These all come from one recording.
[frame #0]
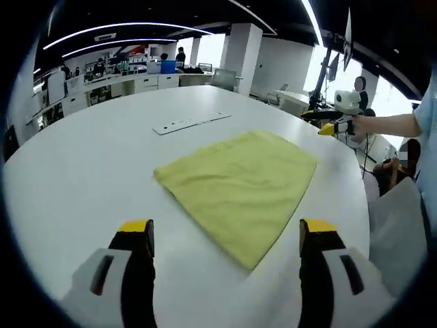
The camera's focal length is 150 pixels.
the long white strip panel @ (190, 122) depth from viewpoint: 42.7 cm
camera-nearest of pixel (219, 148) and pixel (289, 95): Pixel (219, 148)
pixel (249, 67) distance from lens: 381.3 cm
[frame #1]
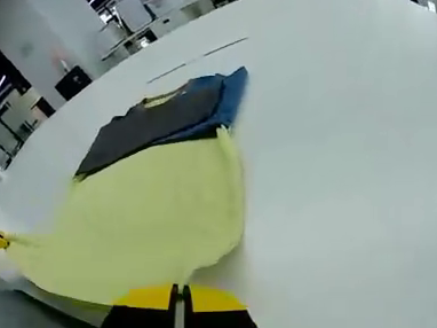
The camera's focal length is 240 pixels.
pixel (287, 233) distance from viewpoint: 18.1 cm
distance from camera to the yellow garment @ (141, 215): 26.2 cm
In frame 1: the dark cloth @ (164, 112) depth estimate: 41.9 cm
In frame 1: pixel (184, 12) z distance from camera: 209.0 cm
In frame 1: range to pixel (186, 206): 24.4 cm
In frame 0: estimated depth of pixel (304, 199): 24.5 cm
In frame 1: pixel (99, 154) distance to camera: 43.1 cm
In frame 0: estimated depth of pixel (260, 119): 56.2 cm
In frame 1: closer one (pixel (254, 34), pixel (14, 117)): Pixel (254, 34)
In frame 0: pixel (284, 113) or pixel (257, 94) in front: Pixel (284, 113)
